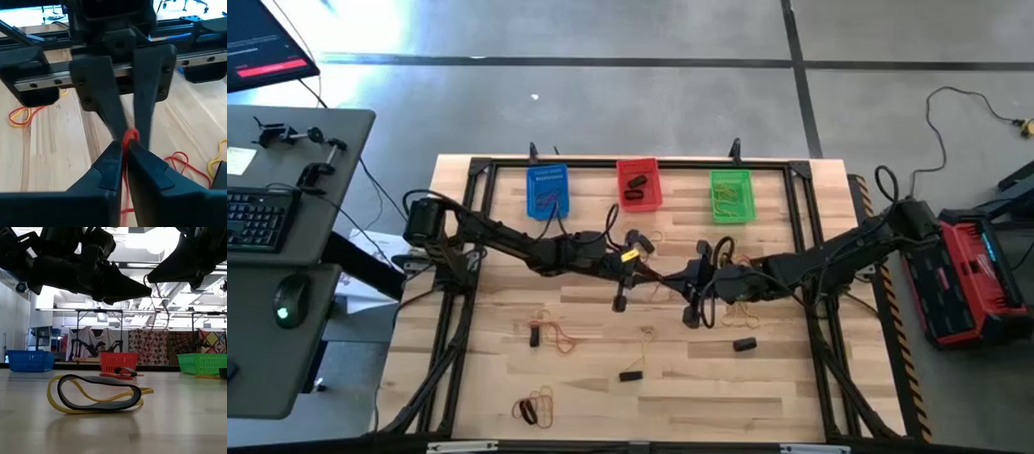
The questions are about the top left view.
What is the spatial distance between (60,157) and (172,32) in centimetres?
50.4

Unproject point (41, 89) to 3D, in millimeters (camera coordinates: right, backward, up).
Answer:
(-65, -181, 21)

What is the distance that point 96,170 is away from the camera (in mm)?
69

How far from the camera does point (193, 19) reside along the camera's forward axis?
64.0cm

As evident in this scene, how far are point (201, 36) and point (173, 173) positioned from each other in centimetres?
12.3

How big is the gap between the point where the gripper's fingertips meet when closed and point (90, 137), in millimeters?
226

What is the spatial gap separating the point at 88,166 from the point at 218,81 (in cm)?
33.3

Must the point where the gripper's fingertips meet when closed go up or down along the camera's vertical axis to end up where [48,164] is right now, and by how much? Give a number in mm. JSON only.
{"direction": "down", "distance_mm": 55}

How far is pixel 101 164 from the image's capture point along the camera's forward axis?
0.242 ft

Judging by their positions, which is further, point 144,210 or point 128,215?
point 128,215

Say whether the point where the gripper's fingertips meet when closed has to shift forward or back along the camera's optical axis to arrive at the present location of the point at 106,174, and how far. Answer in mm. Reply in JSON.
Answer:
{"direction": "back", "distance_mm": 44}

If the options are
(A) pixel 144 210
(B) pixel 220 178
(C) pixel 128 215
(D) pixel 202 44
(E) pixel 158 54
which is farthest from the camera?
(B) pixel 220 178

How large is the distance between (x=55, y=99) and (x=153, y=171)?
140 millimetres

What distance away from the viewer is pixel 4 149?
31.0cm

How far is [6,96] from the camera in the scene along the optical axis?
40.1cm

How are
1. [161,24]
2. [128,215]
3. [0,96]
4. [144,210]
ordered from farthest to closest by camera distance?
[161,24], [0,96], [128,215], [144,210]

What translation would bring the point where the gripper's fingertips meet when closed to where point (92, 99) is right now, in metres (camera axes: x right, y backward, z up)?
(-0.023, -0.050, 0.029)

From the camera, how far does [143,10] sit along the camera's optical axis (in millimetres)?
147

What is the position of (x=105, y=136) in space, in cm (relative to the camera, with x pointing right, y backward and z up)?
(-1.4, -33.1, -3.7)

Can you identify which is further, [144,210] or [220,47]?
[220,47]

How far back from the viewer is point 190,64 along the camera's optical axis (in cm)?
16.3

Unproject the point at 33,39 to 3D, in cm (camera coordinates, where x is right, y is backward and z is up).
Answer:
(-20.7, -51.7, 19.0)

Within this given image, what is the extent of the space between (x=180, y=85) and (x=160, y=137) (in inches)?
6.08

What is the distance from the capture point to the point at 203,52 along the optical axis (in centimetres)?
15.9

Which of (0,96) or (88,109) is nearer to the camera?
(88,109)

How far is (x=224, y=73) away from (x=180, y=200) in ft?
0.538

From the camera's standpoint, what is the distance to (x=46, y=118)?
1.172ft
